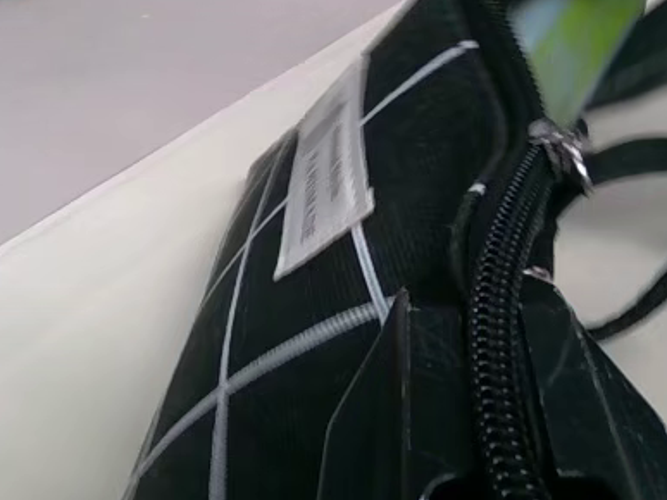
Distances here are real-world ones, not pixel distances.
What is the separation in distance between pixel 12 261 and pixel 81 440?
0.097 metres

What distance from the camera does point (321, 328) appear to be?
116 mm

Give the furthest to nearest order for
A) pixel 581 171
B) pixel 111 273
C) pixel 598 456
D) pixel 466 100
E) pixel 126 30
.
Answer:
pixel 126 30
pixel 111 273
pixel 466 100
pixel 581 171
pixel 598 456

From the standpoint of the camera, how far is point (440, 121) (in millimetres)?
126

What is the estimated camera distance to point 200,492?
0.377 ft

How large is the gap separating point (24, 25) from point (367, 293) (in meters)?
0.435

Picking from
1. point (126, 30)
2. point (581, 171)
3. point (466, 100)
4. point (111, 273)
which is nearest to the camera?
point (581, 171)

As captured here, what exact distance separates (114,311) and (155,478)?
0.110 m

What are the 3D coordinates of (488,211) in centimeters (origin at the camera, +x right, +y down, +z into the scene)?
(2.2, -0.6, 9.4)

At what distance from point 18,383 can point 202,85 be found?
7.63 inches

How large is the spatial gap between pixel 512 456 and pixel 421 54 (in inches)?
3.86

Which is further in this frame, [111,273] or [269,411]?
[111,273]

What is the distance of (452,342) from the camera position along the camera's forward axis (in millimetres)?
73

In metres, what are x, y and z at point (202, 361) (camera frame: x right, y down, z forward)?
(-0.026, 0.023, 0.144)

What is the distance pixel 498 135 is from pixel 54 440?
0.147 m

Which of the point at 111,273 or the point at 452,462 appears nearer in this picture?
the point at 452,462

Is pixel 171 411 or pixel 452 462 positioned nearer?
pixel 452 462

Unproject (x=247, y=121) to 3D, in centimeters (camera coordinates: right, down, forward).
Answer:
(-3.8, -5.9, 31.8)

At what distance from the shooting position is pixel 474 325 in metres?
0.074

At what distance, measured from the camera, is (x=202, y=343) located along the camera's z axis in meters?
0.152

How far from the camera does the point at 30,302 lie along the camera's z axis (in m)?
0.239

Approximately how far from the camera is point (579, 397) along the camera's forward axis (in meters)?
0.065

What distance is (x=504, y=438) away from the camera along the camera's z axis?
0.063m
